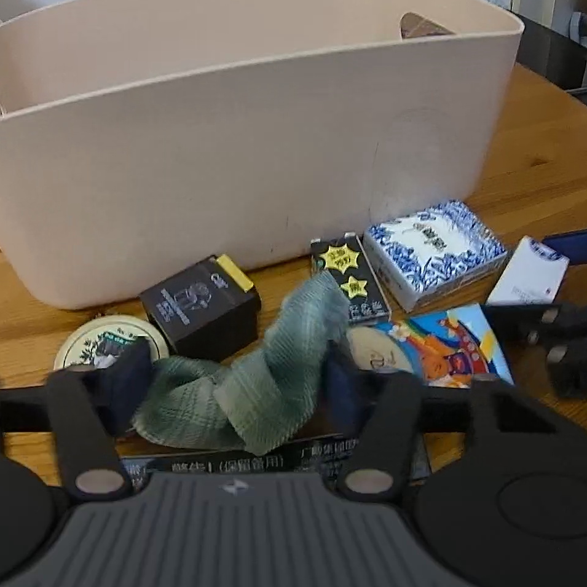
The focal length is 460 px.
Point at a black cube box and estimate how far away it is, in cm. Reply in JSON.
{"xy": [198, 311], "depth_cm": 18.4}
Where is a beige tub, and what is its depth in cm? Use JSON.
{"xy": [235, 145], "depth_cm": 16.8}
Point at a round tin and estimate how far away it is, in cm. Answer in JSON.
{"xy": [106, 342], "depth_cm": 18.8}
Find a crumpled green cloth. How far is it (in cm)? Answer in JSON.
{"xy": [254, 391], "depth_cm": 12.4}
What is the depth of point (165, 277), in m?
0.21
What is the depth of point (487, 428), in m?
0.07
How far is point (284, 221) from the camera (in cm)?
20.7
